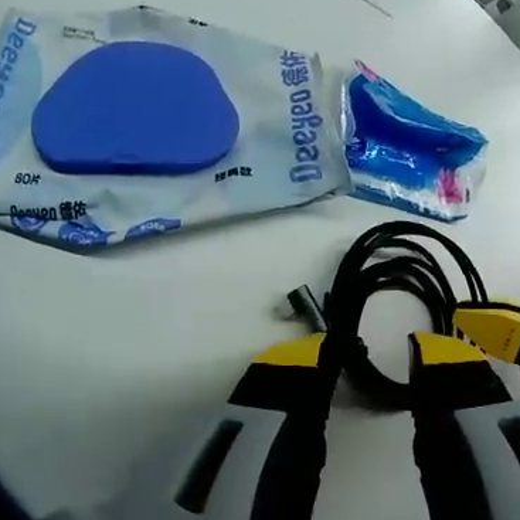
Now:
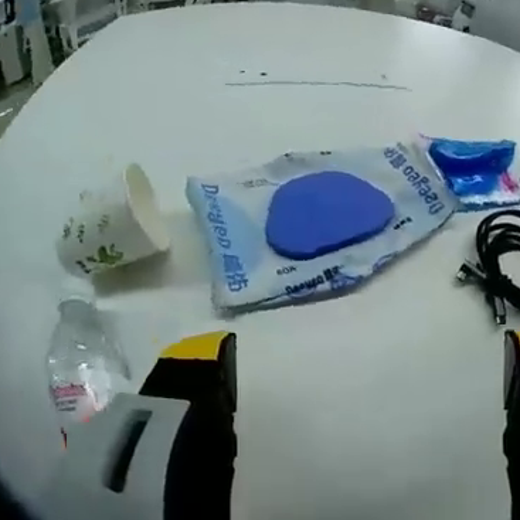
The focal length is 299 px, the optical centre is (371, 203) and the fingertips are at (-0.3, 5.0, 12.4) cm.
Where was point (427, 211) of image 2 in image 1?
[287, 172]
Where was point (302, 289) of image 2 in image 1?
[28, 219]
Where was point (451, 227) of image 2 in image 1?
[322, 214]
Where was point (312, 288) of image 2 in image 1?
[40, 223]
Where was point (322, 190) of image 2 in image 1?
[149, 72]
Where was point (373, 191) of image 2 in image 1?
[222, 105]
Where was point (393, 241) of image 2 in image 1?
[193, 198]
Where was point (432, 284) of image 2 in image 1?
[234, 300]
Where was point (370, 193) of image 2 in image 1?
[216, 105]
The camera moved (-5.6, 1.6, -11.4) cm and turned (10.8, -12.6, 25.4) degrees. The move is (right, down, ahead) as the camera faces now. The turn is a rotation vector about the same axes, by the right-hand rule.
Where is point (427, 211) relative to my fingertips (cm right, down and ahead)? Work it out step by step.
In image 1: (287, 172)
Lens distortion: small
Corrected for the turn = (287, 172) rotated by (-10.8, 12.6, -25.4) degrees = (360, 251)
Shift in x = 360 - 427 = -67 px
Pixels from centre = 360 - 371 = -11 px
Depth = (focal length * move right - pixels from centre * move ahead) / shift = (299 * (-5.6) - (-11) * (-11.4)) / (-67) = (-1674.4 - 125.4) / (-67) = -1799.8 / (-67) = 26.9 cm
Right of the camera = (x - centre x) * depth / focal length = (427 - 371) * 26.9 / 299 = 5.0 cm
Down from the camera = (y - centre y) * depth / focal length = (211 - 203) * 26.9 / 299 = 0.7 cm
Offset = (right, down, depth) - fingertips = (5.0, 0.7, 26.9) - (-0.3, 5.0, 12.4) = (5.3, -4.3, 14.5) cm
Between the fingers? no
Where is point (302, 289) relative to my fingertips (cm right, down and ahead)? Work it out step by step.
In image 1: (28, 219)
Lens distortion: too large to triangulate
Estimated depth: about 19.0 cm
Right of the camera: about -4.6 cm
Down from the camera: about 5.8 cm
Offset = (right, down, depth) - fingertips = (-4.6, 5.8, 19.0) - (-0.3, 5.0, 12.4) = (-4.3, 0.8, 6.6) cm
Between the fingers? no
